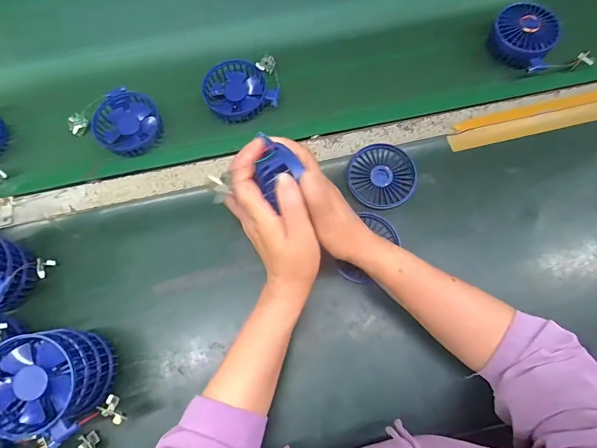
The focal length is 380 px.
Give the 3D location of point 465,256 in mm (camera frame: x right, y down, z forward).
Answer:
(233, 45, 531)

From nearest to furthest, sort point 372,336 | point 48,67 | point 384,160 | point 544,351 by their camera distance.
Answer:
1. point 544,351
2. point 372,336
3. point 384,160
4. point 48,67

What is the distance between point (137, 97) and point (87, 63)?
179 millimetres

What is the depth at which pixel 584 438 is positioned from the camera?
259 mm

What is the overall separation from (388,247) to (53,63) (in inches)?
24.06

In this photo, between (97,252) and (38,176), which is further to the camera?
(38,176)

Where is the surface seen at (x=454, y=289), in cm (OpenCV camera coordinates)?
(15.6, 6.5, 38.1)

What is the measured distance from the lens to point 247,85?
1.767 feet

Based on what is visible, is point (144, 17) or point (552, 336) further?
point (144, 17)

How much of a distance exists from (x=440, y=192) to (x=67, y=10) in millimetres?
647

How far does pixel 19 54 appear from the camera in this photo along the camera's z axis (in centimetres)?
59.4

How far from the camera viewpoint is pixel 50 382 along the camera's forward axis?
369mm

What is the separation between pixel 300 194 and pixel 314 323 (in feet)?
0.655

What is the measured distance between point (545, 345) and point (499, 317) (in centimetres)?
4.5

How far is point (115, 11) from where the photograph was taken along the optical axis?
630 millimetres

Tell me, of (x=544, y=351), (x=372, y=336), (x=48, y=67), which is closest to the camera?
(x=544, y=351)

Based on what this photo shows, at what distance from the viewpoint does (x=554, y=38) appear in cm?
49.7

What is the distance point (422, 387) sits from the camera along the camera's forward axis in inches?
17.52

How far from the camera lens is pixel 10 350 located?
0.364 metres

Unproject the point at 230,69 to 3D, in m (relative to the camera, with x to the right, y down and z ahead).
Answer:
(-0.097, -0.221, 0.544)

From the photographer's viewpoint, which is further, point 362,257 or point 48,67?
point 48,67

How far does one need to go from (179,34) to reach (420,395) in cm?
66.3

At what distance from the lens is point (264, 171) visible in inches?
13.74
